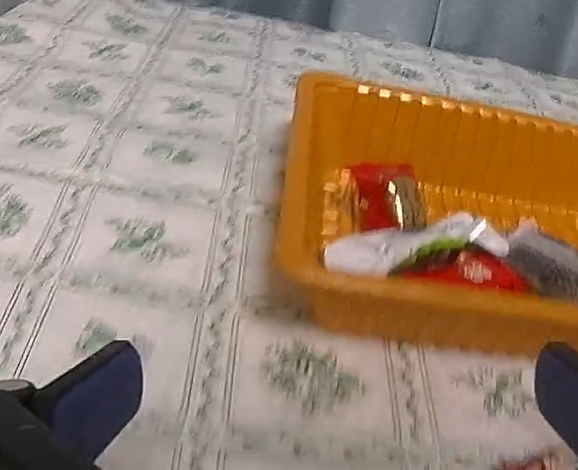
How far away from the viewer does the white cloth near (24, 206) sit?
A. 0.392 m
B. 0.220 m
A
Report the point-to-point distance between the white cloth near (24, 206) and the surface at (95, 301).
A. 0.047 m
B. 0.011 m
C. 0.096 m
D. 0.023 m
C
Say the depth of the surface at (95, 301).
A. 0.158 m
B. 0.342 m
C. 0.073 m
B
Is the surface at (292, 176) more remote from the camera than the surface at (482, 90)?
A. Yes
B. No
B
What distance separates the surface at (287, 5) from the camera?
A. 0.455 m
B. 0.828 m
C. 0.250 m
B
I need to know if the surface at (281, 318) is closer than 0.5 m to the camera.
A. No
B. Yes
B
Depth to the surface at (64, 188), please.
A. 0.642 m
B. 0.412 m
B
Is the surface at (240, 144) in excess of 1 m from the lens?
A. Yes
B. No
B
